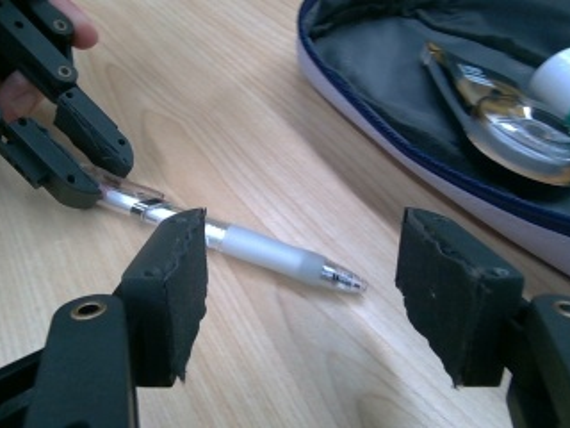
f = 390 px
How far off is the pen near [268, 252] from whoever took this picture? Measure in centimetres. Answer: 14.3 centimetres or so.
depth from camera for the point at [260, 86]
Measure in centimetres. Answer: 21.5 centimetres from the camera.
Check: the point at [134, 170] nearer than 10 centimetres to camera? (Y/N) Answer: N
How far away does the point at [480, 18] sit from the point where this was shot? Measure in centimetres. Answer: It's 21.8 centimetres away.
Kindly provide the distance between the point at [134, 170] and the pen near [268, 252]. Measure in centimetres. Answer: approx 8.3 centimetres
